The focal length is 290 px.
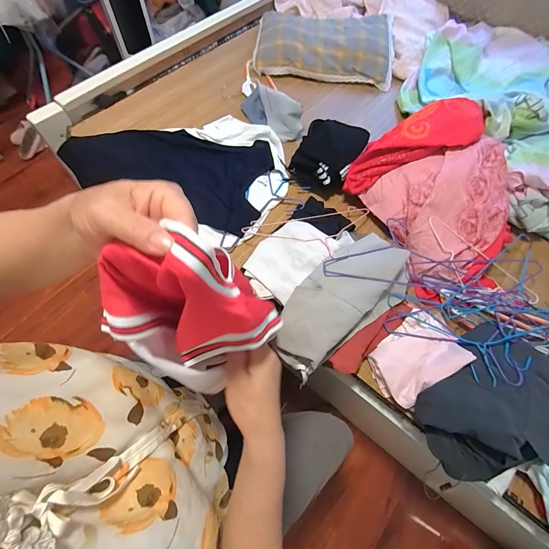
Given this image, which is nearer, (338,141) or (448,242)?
(448,242)

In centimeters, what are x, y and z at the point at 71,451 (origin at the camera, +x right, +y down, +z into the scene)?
(-16.9, 14.7, 24.1)

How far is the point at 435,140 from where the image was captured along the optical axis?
0.76 meters

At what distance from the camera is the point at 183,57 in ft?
3.60

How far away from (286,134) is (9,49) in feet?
4.76

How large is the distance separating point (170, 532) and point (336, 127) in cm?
94.9

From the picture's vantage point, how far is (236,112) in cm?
102.1

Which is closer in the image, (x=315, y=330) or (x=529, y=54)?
(x=315, y=330)

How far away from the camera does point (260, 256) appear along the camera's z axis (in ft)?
2.33

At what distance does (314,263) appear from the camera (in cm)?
70.2

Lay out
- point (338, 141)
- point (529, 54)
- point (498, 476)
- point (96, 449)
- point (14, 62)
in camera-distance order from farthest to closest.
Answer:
1. point (14, 62)
2. point (529, 54)
3. point (338, 141)
4. point (498, 476)
5. point (96, 449)

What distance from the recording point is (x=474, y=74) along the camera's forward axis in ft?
3.63

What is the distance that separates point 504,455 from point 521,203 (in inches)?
25.18

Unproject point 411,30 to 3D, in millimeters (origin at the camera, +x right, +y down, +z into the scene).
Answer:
(561, -1000, 1190)

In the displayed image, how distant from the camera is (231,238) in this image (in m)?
0.79

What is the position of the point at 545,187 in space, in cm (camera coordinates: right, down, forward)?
(74.9, -23.9, 80.3)

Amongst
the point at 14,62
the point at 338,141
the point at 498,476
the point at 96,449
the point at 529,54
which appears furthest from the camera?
the point at 14,62

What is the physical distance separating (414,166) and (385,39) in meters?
0.67

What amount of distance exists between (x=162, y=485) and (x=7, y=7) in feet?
5.56

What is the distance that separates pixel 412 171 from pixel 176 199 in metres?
0.78

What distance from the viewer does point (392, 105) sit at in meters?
1.10

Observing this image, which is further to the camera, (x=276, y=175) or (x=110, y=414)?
(x=276, y=175)

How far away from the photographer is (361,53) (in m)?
1.10
